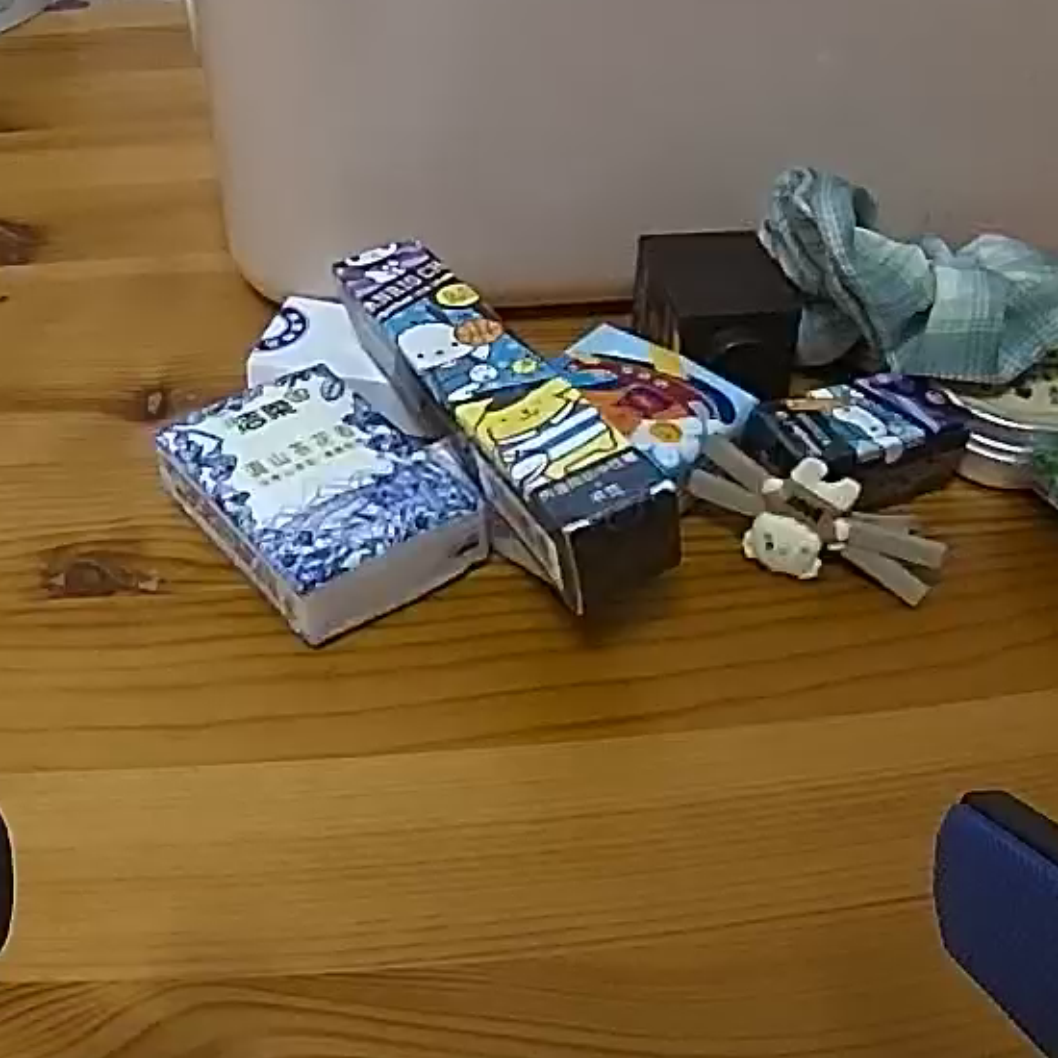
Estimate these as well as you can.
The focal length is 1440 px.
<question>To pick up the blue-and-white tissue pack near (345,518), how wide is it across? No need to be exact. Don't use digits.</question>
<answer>Five centimetres.</answer>
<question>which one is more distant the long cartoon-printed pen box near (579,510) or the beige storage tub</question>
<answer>The beige storage tub.</answer>
